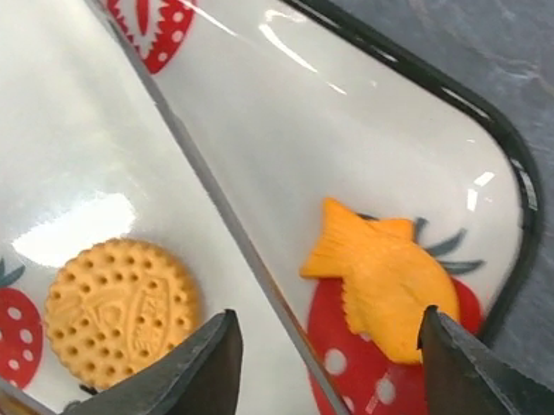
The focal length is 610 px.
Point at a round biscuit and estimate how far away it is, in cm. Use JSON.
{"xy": [121, 312], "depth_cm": 19.4}
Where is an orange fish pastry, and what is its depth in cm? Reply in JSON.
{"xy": [382, 280], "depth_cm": 20.0}
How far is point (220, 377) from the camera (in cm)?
11.9
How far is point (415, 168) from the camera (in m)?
0.219
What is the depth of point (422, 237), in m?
0.217
